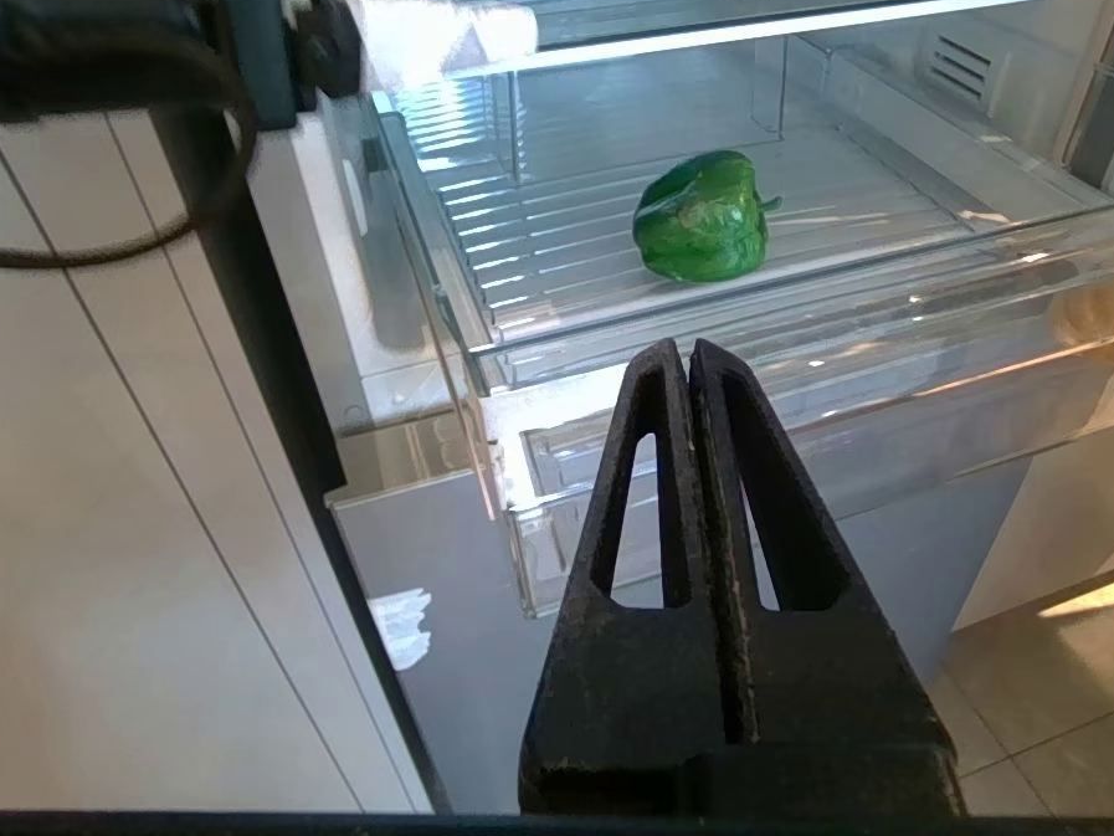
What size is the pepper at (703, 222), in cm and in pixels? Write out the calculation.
True span: about 8.5 cm
Edge pixels: (686, 280), (724, 151)
Span in pixels = sqrt((724 - 686)^2 + (280 - 151)^2) = 134 px
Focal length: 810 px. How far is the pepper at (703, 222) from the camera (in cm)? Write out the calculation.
Depth = focal length * true span / span in pixels = 810 * 8.5 / 134 = 51.4 cm
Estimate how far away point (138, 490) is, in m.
0.544
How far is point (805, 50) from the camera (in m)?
0.732
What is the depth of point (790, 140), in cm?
71.8
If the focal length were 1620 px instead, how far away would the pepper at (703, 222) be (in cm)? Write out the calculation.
Depth = focal length * true span / span in pixels = 1620 * 8.5 / 134 = 102.8 cm
